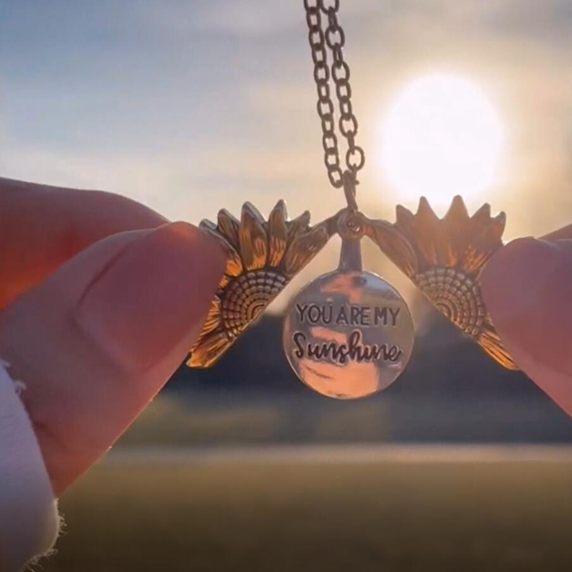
[INFO] the textured flower center at x=455, y=298 range from camera: 6.3 inches
[INFO] the round pendant at x=348, y=334 z distance from camera: 6.3 inches
[INFO] range the textured flower center at x=455, y=298 to the engraved text "you are my" at x=348, y=315: 0.5 inches
[INFO] direct distance point x=127, y=355–the engraved word "sunshine" at x=345, y=349: 1.1 inches
